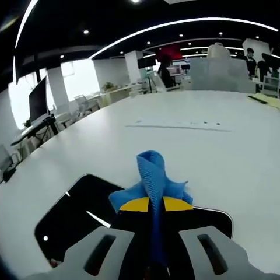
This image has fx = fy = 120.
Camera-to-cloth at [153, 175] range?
12.4 cm

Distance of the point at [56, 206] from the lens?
14.4 cm

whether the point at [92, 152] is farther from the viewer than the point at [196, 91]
No

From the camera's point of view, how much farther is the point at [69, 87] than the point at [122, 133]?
362.1 cm

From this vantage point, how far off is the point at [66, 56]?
325.6 cm

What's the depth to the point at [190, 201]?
11.4 cm

